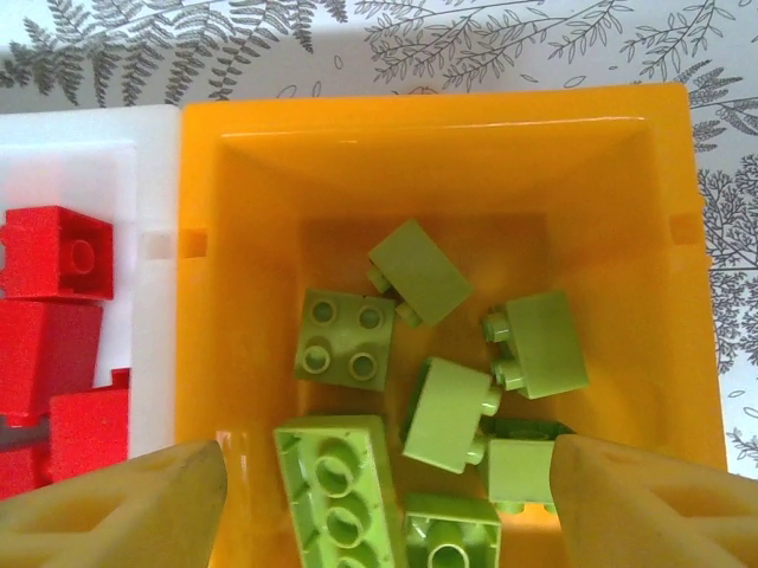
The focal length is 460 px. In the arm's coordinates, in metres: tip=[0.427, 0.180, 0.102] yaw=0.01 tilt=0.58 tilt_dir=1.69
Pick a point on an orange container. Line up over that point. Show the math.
Orange container: pixel (564, 189)
Where the gripper would land: (400, 413)
Error right in the image: about 0.052 m
Error up in the image: about 0.068 m
Image right, in the arm's axes = (cos(yaw), sin(yaw)) = (cos(0.01), sin(0.01)) = (1.000, 0.010)
Image up, in the arm's axes = (-sin(yaw), cos(yaw)) = (-0.010, 1.000)
Move = error right * image right + error up * image up = 0.052 * (1.000, 0.010) + 0.068 * (-0.010, 1.000) = (0.051, 0.069) m
New position = tip + move = (0.427, 0.180) + (0.051, 0.069) = (0.478, 0.249) m
Length of the move = sqrt(0.051^2 + 0.069^2) = 0.086 m
Lined up before moving (within 0.02 m)? 0.086 >= 0.02, so no
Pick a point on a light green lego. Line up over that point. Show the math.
Light green lego: pixel (333, 456)
Where the gripper would land: (400, 413)
Error right in the image: about -0.018 m
Error up in the image: about -0.009 m
Image right, in the arm's axes = (cos(yaw), sin(yaw)) = (cos(0.01), sin(0.01)) = (1.000, 0.010)
Image up, in the arm's axes = (-sin(yaw), cos(yaw)) = (-0.010, 1.000)
Move = error right * image right + error up * image up = -0.018 * (1.000, 0.010) + (-0.009) * (-0.010, 1.000) = (-0.018, -0.009) m
New position = tip + move = (0.427, 0.180) + (-0.018, -0.009) = (0.409, 0.171) m
Length of the move = sqrt((-0.018)^2 + (-0.009)^2) = 0.02012 m
Lined up before moving (within 0.02 m)? 0.02012 >= 0.02, so no
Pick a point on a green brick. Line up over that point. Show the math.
Green brick: pixel (346, 328)
Where the gripper would land: (400, 413)
Error right in the image: about -0.018 m
Error up in the image: about 0.029 m
Image right, in the arm's axes = (cos(yaw), sin(yaw)) = (cos(0.01), sin(0.01)) = (1.000, 0.010)
Image up, in the arm's axes = (-sin(yaw), cos(yaw)) = (-0.010, 1.000)
Move = error right * image right + error up * image up = -0.018 * (1.000, 0.010) + 0.029 * (-0.010, 1.000) = (-0.018, 0.029) m
New position = tip + move = (0.427, 0.180) + (-0.018, 0.029) = (0.409, 0.209) m
Length of the move = sqrt((-0.018)^2 + 0.029^2) = 0.034 m
Lined up before moving (within 0.02 m)? 0.034 >= 0.02, so no
